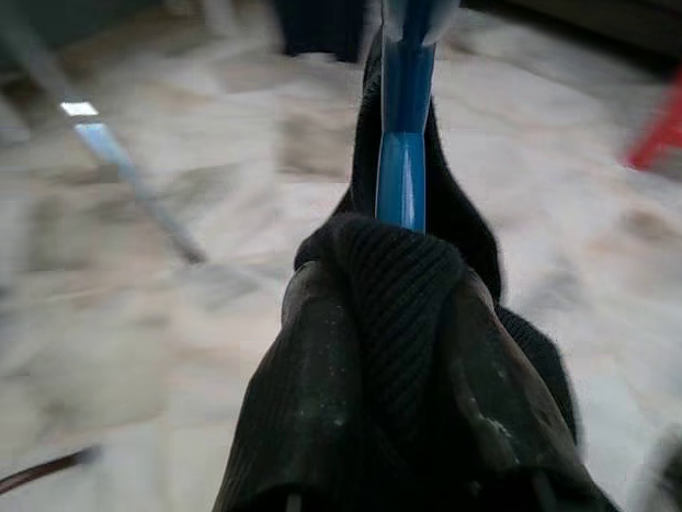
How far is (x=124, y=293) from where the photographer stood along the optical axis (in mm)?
929

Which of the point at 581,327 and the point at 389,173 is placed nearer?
the point at 389,173

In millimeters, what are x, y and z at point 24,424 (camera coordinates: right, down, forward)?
(-576, 308, 810)

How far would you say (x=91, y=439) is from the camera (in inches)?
31.26

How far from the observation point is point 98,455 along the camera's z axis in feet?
2.567

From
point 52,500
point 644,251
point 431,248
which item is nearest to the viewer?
point 431,248

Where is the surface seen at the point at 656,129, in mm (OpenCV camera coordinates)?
(723, -289, 985)

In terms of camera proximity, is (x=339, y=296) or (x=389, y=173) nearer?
(x=339, y=296)

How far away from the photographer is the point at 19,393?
2.745 feet

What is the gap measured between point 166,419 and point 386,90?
2.773ft

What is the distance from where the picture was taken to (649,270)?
2.950ft

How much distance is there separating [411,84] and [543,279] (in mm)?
903

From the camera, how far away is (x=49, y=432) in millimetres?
803

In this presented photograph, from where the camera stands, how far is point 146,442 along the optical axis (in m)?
0.789

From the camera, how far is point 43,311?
91.6 centimetres

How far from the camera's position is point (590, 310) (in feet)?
2.815

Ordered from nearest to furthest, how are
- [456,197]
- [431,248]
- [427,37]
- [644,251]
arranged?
[431,248] < [427,37] < [456,197] < [644,251]

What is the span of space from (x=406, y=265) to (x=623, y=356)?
0.928 meters

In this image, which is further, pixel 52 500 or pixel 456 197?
pixel 52 500

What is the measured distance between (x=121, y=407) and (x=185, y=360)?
13.8cm

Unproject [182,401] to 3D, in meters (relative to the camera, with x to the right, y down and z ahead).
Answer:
(-0.292, 0.269, 0.815)

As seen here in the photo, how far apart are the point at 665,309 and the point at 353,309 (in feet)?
3.332

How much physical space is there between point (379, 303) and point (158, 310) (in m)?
0.926
